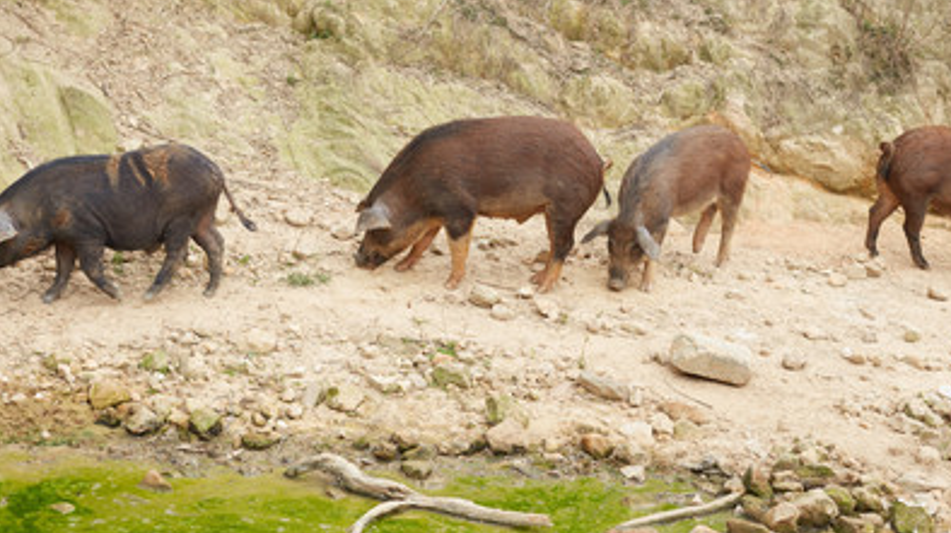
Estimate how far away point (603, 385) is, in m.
6.945
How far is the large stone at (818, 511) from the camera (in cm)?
557.8
